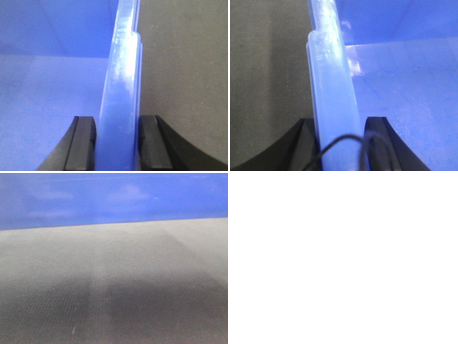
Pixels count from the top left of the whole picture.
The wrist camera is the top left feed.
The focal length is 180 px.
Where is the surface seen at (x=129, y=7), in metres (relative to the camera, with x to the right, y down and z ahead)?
(0.014, -0.063, 0.154)

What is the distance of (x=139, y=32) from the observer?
1.980 feet

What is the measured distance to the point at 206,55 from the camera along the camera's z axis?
52.5 centimetres

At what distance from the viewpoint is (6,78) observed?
338 mm

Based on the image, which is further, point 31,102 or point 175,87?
point 175,87

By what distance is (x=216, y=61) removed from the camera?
513 mm

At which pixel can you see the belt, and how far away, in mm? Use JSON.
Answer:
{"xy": [185, 71], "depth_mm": 500}

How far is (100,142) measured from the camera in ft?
0.315

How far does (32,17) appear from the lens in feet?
0.880

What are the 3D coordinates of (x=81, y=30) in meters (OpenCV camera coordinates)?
(-0.050, -0.078, 0.278)

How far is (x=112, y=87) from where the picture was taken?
0.112 metres

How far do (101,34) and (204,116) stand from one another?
0.325m

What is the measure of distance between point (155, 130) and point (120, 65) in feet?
0.161

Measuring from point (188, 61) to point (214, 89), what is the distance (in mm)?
105

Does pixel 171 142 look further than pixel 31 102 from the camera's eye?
No

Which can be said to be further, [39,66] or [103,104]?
[39,66]

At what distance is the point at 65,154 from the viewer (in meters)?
0.077

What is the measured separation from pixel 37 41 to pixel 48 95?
0.333 feet
